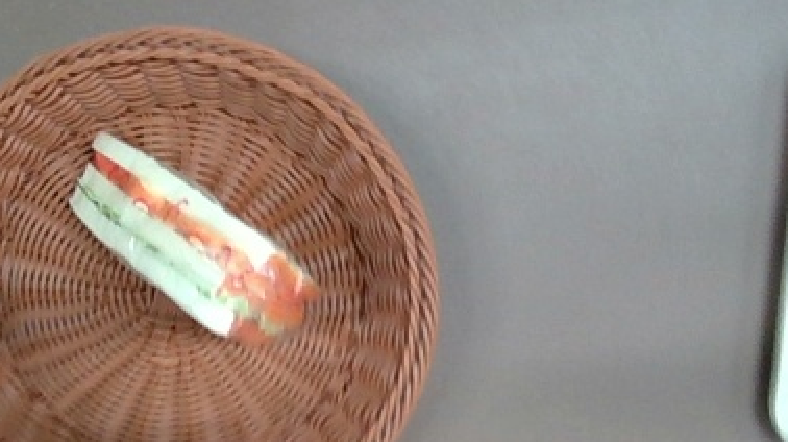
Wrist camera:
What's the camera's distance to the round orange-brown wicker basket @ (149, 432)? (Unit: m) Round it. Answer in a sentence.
Relative to the camera, the round orange-brown wicker basket @ (149, 432) sits at a depth of 0.50 meters.
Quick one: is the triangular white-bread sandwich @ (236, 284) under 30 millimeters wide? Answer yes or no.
no
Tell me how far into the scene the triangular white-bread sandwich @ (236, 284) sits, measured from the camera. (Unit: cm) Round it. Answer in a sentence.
The range from the camera to the triangular white-bread sandwich @ (236, 284) is 37 centimeters.
